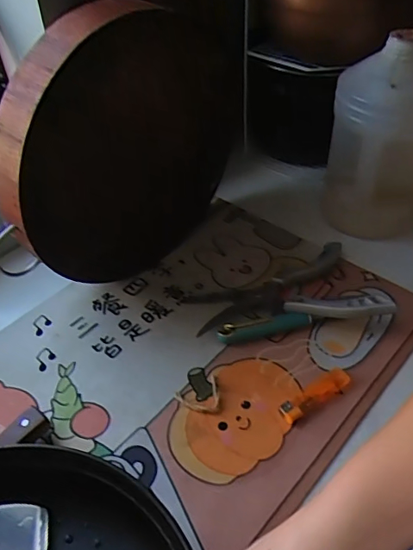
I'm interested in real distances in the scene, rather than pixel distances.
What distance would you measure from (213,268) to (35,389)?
0.272 m

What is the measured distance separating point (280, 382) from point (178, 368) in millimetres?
115

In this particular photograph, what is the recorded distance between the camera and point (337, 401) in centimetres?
51.7

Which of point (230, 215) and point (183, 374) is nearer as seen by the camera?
point (183, 374)

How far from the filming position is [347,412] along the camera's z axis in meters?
0.506

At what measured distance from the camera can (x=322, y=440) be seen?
485 mm

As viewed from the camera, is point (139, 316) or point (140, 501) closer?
point (140, 501)

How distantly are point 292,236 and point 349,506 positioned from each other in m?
0.470

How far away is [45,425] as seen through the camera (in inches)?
19.07

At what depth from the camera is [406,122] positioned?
57.7 cm

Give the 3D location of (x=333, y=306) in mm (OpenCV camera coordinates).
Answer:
(145, 36, 567)

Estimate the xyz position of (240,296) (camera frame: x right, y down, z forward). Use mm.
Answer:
(42, 28, 624)

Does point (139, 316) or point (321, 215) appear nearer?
point (139, 316)

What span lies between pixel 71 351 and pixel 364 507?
382 millimetres

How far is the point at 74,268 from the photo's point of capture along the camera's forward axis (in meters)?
0.561

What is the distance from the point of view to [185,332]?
0.590m

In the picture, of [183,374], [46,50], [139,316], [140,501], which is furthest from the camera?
[139,316]

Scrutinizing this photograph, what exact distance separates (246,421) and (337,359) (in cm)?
13.1

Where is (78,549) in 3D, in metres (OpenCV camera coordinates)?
(-0.108, 0.233, 0.415)

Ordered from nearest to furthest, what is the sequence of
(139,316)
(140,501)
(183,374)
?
(140,501) < (183,374) < (139,316)

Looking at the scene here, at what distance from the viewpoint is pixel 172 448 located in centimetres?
48.7

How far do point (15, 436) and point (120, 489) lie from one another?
13.2cm

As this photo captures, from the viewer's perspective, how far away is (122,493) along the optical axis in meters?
0.404
